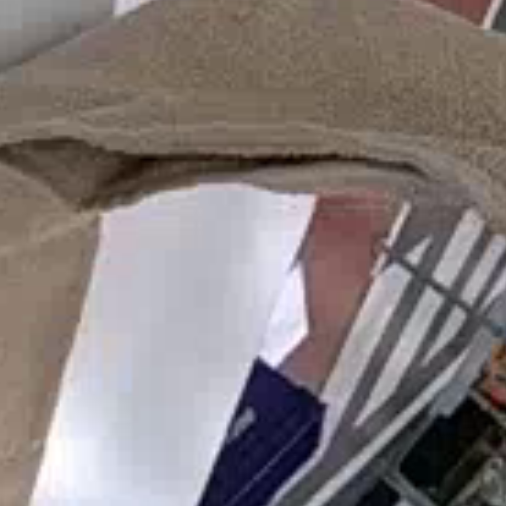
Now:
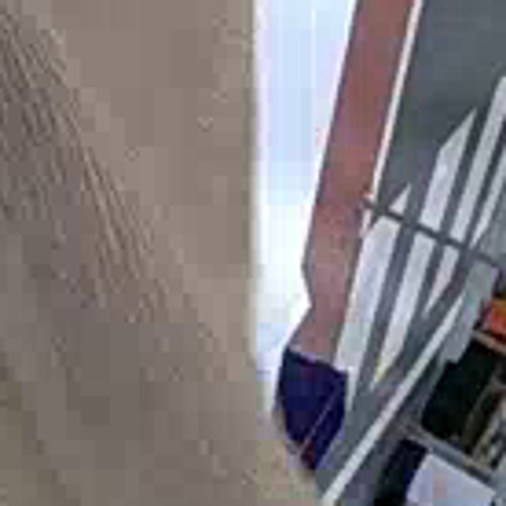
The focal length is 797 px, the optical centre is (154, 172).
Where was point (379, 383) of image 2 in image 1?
[365, 420]
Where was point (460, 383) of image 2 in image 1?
[446, 437]
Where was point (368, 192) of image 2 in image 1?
[386, 237]
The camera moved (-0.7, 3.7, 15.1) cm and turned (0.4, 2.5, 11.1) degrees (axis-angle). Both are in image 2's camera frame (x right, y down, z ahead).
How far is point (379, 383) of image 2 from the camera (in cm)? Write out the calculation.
Same point in image 1: (365, 420)
Lens distortion: small
With the camera's turn undone = (365, 420) rotated by (-0.4, -2.5, -11.1) degrees = (372, 382)
Shift in x = 372 - 379 = -7 px, too small to triangulate
Estimated depth ≈ 578.3 cm
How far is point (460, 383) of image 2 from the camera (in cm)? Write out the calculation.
Same point in image 1: (446, 437)
Lens distortion: small
With the camera's turn undone = (446, 437) rotated by (-0.4, -2.5, -11.1) degrees = (453, 382)
Shift in x = 453 - 460 = -7 px, too small to triangulate
Estimated depth ≈ 820.3 cm
